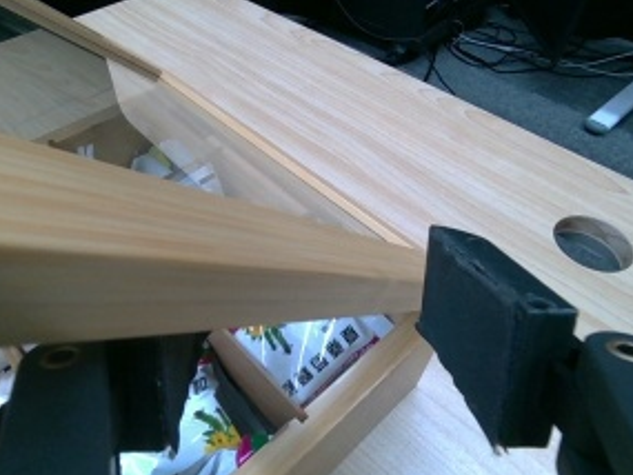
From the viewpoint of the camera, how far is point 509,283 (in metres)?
0.079

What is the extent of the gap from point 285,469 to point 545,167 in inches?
12.92

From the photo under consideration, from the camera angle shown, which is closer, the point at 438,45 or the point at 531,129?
the point at 531,129

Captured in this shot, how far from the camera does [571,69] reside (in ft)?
5.864

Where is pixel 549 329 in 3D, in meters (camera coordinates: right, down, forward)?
(0.033, 0.013, 0.072)

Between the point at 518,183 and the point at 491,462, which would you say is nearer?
the point at 491,462

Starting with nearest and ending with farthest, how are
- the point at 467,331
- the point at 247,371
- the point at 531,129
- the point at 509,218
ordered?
the point at 467,331 → the point at 247,371 → the point at 509,218 → the point at 531,129

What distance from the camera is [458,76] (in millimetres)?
1731

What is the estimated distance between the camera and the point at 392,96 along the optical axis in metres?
0.449

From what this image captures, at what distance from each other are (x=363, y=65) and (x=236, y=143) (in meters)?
0.258

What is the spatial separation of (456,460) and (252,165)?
181 millimetres

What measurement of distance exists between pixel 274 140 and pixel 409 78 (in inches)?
6.38

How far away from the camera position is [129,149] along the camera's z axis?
0.301 m

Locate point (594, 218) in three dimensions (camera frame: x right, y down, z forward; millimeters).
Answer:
(196, -14, 361)

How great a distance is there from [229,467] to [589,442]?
13.6 cm

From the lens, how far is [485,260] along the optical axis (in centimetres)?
8.7

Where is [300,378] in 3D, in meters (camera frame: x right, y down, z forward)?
(-0.007, 0.061, 0.211)

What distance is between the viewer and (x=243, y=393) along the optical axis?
0.672 feet

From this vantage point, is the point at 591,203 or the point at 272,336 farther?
the point at 591,203

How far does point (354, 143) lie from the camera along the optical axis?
400 mm

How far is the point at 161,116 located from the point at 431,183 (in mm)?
203

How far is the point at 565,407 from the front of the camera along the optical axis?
71 millimetres

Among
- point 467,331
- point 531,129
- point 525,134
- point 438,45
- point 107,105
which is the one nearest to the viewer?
point 467,331
